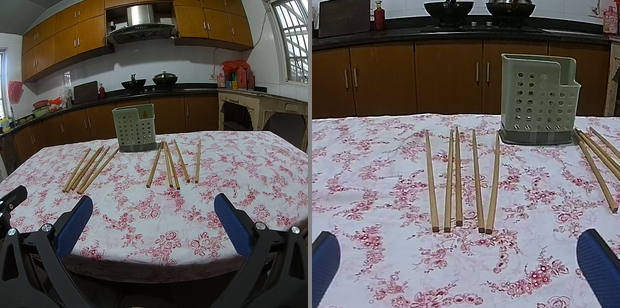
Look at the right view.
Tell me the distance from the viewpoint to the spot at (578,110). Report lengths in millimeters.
1702 millimeters.
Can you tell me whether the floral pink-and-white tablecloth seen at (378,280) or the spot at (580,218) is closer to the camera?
Closer: the floral pink-and-white tablecloth seen at (378,280)
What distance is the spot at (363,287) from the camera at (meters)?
It's 0.217 meters away.
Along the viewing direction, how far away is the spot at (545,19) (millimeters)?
The depth is 1953 millimeters.
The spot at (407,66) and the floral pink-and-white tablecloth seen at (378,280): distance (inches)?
They're about 57.8 inches apart.
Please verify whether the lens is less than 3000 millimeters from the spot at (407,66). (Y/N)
Y.
